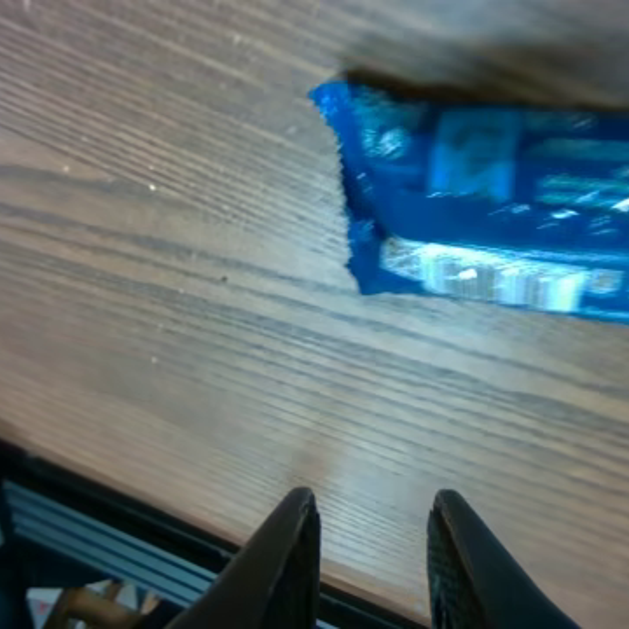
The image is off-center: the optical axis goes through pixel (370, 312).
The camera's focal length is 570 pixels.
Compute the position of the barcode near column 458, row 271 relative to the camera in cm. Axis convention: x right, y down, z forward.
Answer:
(2.2, -1.0, 14.4)
